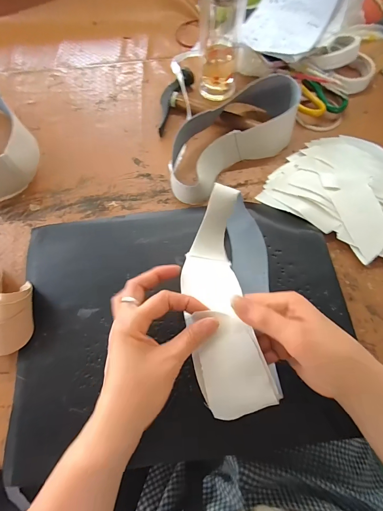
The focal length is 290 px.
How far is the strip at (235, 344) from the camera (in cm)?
33.2
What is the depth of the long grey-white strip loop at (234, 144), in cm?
48.7
